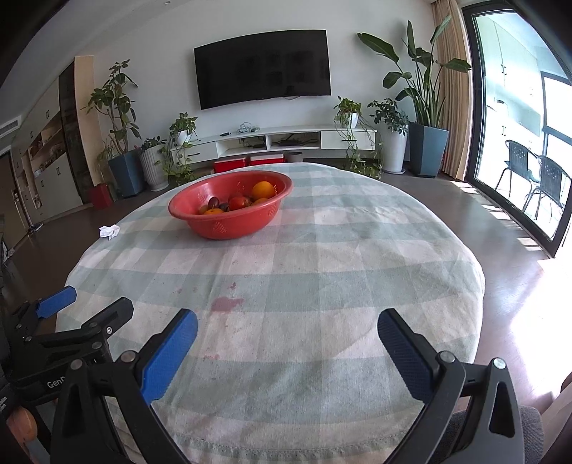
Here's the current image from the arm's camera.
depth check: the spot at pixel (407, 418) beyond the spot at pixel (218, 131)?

nope

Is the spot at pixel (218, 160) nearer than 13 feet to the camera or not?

yep

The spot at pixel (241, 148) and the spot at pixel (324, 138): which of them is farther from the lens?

Given the spot at pixel (241, 148) and the spot at pixel (324, 138), the farther one from the lens is the spot at pixel (241, 148).

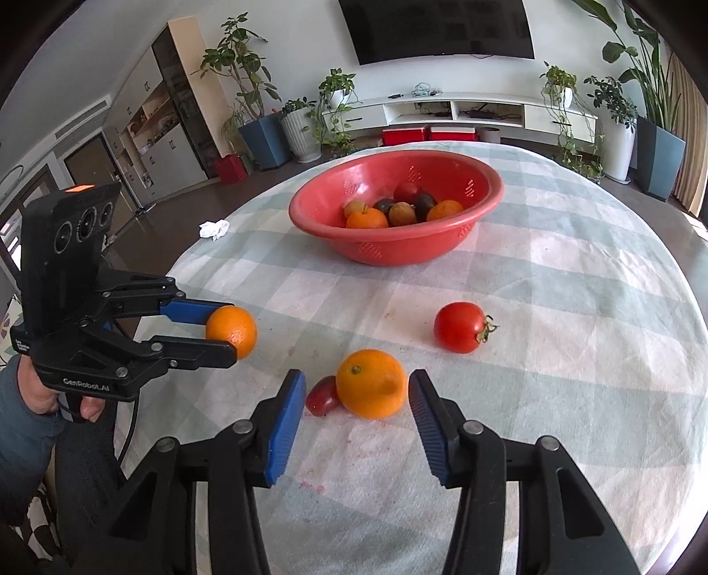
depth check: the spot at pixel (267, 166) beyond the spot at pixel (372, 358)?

yep

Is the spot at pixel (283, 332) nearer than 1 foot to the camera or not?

yep

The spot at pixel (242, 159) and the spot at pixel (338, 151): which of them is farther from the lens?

Given the spot at pixel (242, 159) and the spot at pixel (338, 151), the farther one from the lens is the spot at pixel (242, 159).

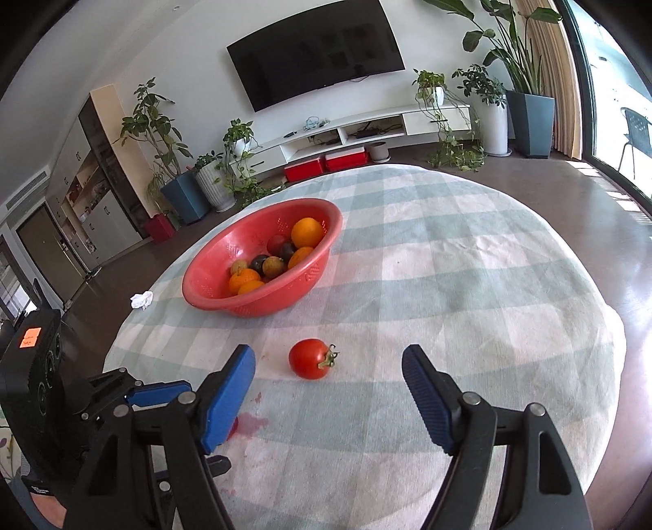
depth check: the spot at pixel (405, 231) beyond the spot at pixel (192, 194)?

nope

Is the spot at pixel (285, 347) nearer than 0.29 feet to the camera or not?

nope

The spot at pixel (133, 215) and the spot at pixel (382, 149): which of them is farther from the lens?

Given the spot at pixel (133, 215) and the spot at pixel (382, 149), the farther one from the lens is the spot at pixel (133, 215).

